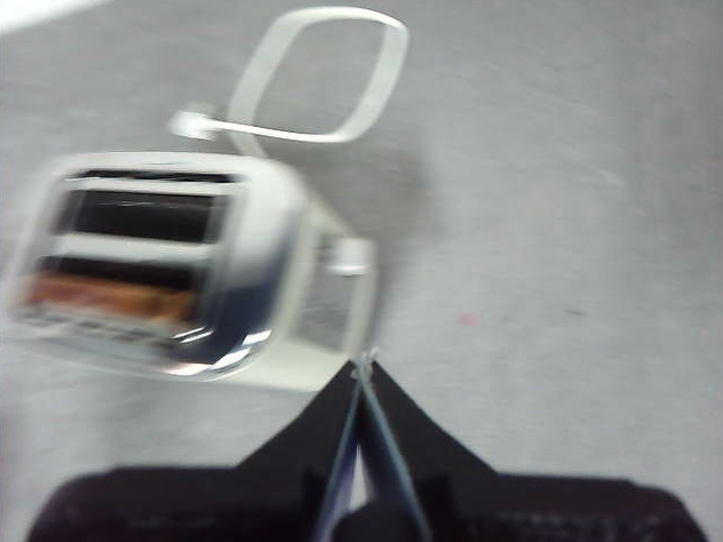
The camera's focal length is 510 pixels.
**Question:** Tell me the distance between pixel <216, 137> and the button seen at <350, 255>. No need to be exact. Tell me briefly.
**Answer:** Roughly 13 inches.

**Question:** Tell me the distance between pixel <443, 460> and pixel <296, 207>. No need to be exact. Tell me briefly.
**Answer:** Roughly 11 inches.

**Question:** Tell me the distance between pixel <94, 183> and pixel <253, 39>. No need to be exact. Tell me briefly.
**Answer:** Roughly 13 inches.

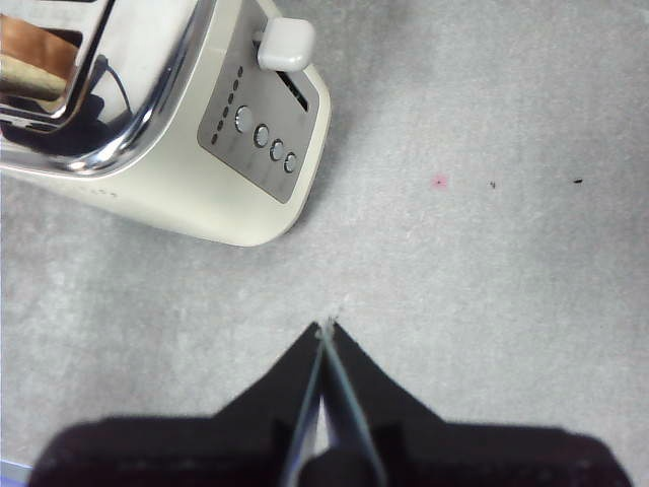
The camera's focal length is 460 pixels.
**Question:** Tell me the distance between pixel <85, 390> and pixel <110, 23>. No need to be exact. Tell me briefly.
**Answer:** Roughly 13 inches.

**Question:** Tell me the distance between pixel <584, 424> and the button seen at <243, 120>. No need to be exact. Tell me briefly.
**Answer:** Roughly 11 inches.

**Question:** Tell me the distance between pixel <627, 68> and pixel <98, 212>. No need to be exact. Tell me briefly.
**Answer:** Roughly 18 inches.

